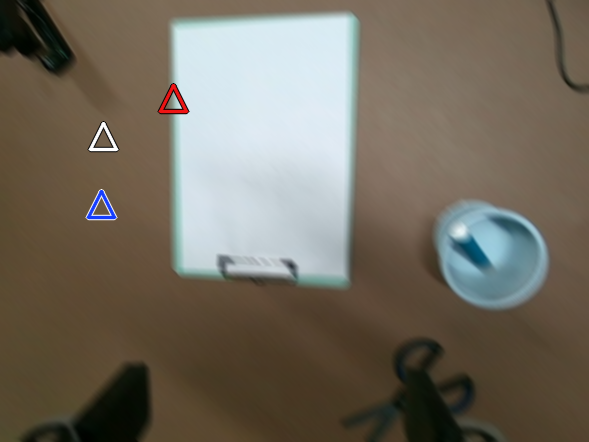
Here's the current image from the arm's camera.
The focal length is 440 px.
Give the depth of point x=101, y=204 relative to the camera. Approx. 573 millimeters
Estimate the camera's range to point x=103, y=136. Approx. 562 millimeters
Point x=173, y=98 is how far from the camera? Approx. 534 millimeters
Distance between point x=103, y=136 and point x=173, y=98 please Approx. 108 millimeters
